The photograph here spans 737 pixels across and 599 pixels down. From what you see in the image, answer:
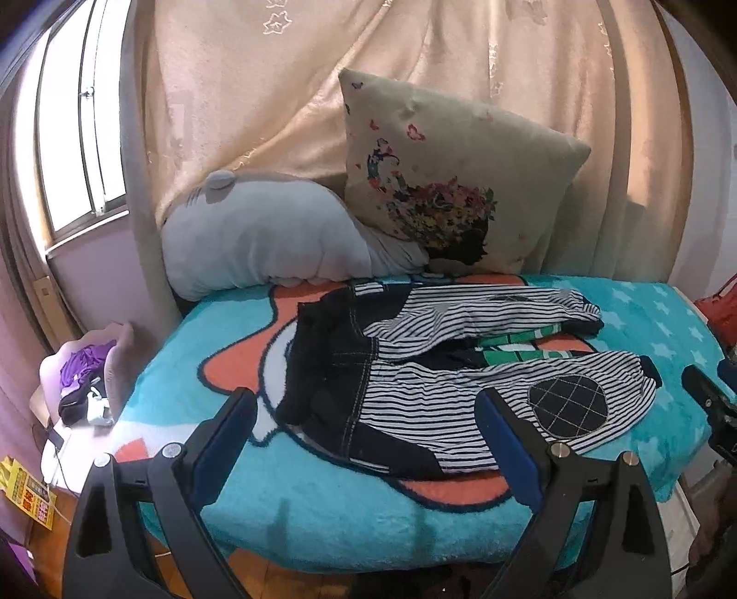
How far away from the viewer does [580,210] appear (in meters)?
0.393

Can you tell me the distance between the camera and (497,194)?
33.4 cm

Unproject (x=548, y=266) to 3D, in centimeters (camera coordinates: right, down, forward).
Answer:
(37.0, -8.9, 48.5)

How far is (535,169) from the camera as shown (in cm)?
30.3

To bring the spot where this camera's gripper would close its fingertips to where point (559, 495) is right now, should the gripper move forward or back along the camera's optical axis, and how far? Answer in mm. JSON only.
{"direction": "back", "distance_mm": 83}

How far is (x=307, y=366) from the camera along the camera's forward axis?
0.918 feet

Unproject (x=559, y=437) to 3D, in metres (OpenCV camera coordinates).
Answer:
(0.181, 0.119, 0.199)

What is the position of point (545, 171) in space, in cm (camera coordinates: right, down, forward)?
(25.3, -19.5, 30.5)

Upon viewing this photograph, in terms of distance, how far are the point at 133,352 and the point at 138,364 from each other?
0.087m

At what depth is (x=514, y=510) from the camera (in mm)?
160

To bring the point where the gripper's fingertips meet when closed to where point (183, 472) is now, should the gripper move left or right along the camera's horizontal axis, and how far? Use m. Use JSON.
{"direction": "left", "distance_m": 0.052}

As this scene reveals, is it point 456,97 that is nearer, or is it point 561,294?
point 456,97

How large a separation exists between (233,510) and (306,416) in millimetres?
112

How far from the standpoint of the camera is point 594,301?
0.384 metres

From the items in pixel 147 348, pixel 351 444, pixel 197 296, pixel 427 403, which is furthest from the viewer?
pixel 147 348

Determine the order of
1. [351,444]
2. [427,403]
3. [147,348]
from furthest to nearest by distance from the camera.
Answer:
[147,348]
[427,403]
[351,444]

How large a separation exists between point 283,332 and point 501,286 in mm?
330

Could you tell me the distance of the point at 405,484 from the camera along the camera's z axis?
7.68 inches

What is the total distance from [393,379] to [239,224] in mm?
294

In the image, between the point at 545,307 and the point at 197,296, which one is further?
the point at 197,296

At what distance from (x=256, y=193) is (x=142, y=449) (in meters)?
0.363

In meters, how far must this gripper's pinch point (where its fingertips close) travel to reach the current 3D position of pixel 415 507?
0.133

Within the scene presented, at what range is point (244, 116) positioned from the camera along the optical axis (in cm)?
31.9

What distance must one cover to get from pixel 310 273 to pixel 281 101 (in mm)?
285

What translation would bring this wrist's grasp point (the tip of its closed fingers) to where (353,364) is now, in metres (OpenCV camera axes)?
(-0.013, 0.022, 0.160)

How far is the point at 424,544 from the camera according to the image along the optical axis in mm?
152
